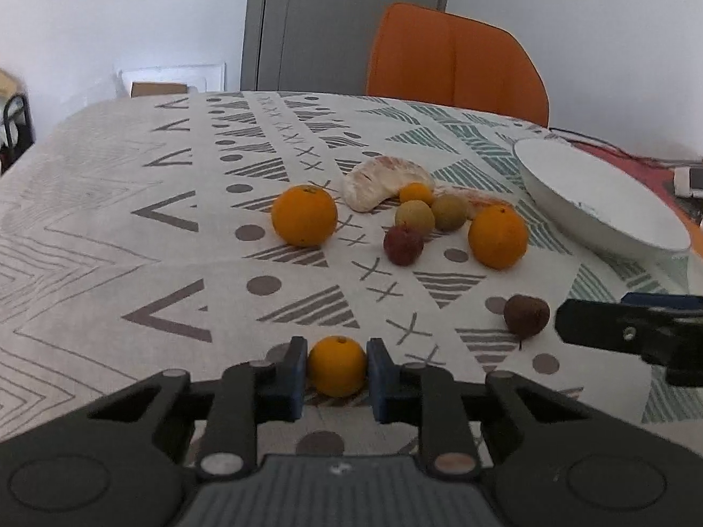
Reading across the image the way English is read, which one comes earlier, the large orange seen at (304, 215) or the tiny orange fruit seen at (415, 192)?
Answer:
the large orange
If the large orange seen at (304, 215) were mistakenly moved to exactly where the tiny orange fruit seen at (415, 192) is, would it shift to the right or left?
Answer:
right
